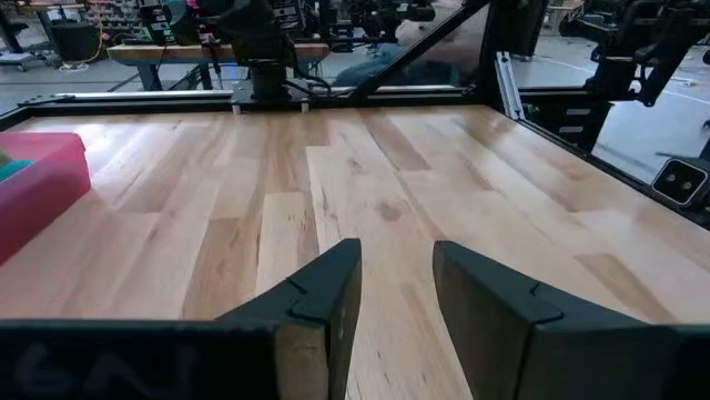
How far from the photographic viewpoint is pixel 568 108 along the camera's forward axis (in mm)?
720

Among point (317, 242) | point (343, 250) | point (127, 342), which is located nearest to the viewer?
point (127, 342)

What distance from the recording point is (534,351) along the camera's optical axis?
0.192ft

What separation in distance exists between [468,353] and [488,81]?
0.763 meters

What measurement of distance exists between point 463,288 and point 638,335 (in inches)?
1.97

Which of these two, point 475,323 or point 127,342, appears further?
point 475,323

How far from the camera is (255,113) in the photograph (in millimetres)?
735

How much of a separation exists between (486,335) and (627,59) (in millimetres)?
814

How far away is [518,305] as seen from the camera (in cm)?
6.4

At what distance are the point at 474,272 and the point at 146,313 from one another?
0.293 m

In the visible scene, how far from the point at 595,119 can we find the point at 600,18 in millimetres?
191

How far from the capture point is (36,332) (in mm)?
36

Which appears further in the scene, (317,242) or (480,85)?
(480,85)

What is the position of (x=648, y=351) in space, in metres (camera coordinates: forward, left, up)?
(0.037, -0.030, -0.015)

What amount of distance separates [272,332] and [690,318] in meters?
0.371

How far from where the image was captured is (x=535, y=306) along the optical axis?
0.208 feet

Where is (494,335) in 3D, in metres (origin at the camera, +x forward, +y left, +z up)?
(0.072, -0.028, -0.026)

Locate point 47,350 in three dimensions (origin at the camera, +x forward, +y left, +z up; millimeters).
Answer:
(36, 32, -15)

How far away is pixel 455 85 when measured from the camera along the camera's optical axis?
2.628 ft

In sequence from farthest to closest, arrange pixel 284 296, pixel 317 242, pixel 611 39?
pixel 611 39 > pixel 317 242 > pixel 284 296

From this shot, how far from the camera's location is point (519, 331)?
6.2cm

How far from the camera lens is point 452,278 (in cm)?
9.6

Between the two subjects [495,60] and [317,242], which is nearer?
[317,242]
